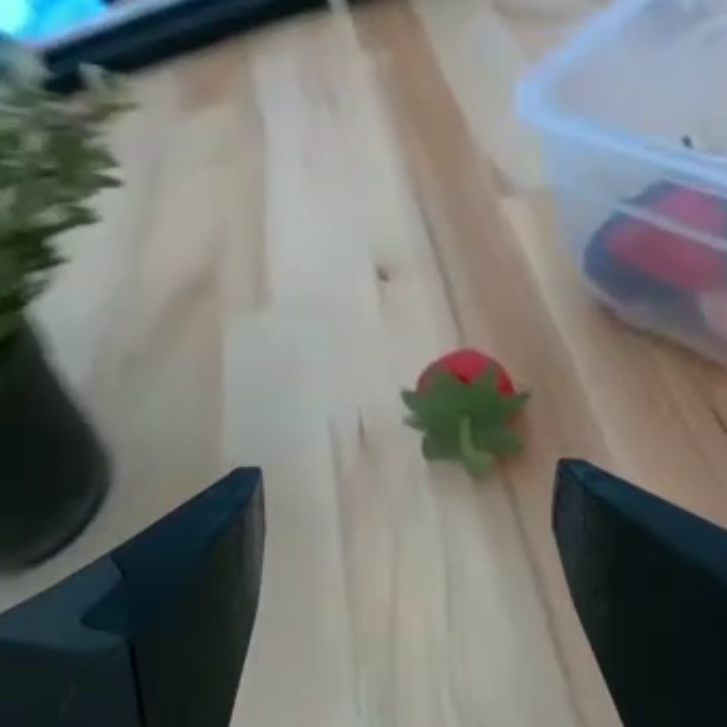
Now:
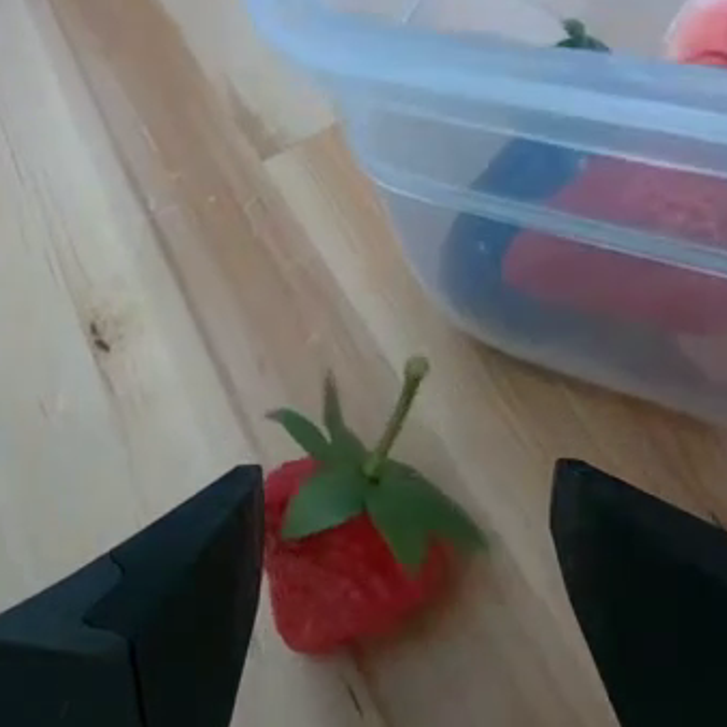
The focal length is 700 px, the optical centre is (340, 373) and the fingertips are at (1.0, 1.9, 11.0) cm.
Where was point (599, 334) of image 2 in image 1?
[660, 292]
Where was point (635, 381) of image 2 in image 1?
[684, 335]
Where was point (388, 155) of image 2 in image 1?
[565, 177]
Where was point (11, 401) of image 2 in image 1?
[326, 297]
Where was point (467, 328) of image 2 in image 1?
[597, 295]
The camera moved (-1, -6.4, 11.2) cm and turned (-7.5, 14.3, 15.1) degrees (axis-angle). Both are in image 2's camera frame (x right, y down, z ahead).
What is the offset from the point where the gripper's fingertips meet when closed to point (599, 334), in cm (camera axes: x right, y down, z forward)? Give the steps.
Same point in image 1: (660, 292)
Lens distortion: small
With the camera's turn undone = (660, 292) rotated by (7.5, -14.3, -15.1) degrees = (433, 152)
Parallax in y = 152 − 334 = -182 px
Pixels from centre = 152 − 373 = -221 px
Depth = (focal length × move down − pixels from centre × move ahead) ÷ parallax = (700 × (-6.4) − (-221) × 11.2) ÷ (-182) = (-4480 − (-2475.2)) ÷ (-182) = -2004.8 ÷ (-182) = 11.0 cm
Right of the camera = (x − centre x) × depth ÷ focal length = (599 − 340) × 11.0 ÷ 700 = 4.1 cm
Down from the camera = (y − centre y) × depth ÷ focal length = (334 − 373) × 11.0 ÷ 700 = -0.6 cm
Offset = (right, down, depth) − fingertips = (4.1, -0.6, 11.0) − (1.0, 1.9, 11.0) = (3.1, -2.5, 0.0) cm
Between the fingers? no
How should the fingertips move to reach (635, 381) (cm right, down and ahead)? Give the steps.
Same point in image 1: (684, 335)
Lens distortion: small
With the camera's turn undone = (684, 335) rotated by (7.5, -14.3, -15.1) degrees = (462, 188)
Parallax in y = 188 − 381 = -193 px
Pixels from centre = 188 − 373 = -185 px
Depth = (focal length × move down − pixels from centre × move ahead) ÷ parallax = (700 × (-6.4) − (-185) × 11.2) ÷ (-193) = (-4480 − (-2072)) ÷ (-193) = -2408 ÷ (-193) = 12.5 cm
Right of the camera = (x − centre x) × depth ÷ focal length = (635 − 340) × 12.5 ÷ 700 = 5.3 cm
Down from the camera = (y − centre y) × depth ÷ focal length = (381 − 373) × 12.5 ÷ 700 = 0.1 cm
Offset = (right, down, depth) − fingertips = (5.3, 0.1, 12.5) − (1.0, 1.9, 11.0) = (4.3, -1.8, 1.5) cm
Between the fingers? no
